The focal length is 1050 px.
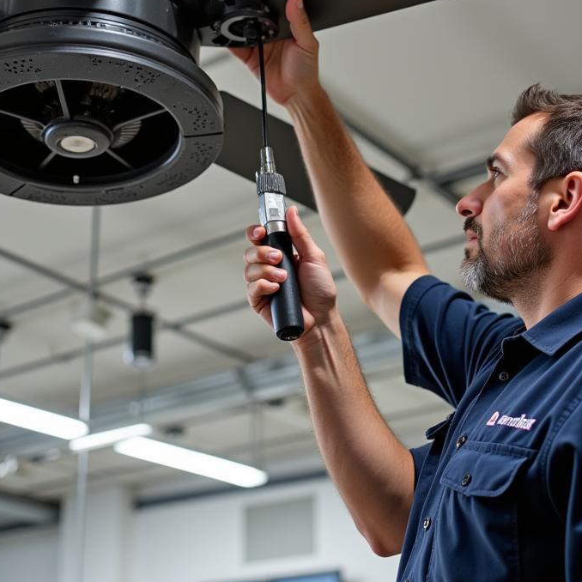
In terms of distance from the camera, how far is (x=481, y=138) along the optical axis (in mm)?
4296

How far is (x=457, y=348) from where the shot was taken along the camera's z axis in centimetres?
170

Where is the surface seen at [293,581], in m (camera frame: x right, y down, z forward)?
(0.02, 2.17, 7.96)

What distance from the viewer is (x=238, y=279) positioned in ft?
18.4

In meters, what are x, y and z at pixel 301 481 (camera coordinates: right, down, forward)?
(0.09, 1.51, 8.42)

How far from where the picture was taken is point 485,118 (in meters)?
4.16

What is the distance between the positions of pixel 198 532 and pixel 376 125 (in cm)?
537

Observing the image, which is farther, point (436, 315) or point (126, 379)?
point (126, 379)

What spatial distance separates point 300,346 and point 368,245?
344 mm

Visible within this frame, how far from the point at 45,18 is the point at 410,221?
3.67 meters

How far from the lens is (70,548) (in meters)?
9.10

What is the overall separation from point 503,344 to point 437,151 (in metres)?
3.20

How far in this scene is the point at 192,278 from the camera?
18.4 ft

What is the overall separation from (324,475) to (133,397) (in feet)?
6.10

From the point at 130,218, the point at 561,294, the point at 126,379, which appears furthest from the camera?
the point at 126,379

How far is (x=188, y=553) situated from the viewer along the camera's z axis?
8.73 meters

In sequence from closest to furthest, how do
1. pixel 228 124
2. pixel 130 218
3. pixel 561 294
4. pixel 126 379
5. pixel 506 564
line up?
pixel 506 564
pixel 561 294
pixel 228 124
pixel 130 218
pixel 126 379

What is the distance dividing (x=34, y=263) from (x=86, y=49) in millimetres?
4127

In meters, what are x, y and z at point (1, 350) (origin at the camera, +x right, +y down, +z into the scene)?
(-1.80, 0.37, 6.53)

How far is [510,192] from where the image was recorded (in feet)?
4.76

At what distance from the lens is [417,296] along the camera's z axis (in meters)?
1.81

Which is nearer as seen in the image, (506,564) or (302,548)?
(506,564)

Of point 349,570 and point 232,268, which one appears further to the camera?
point 349,570
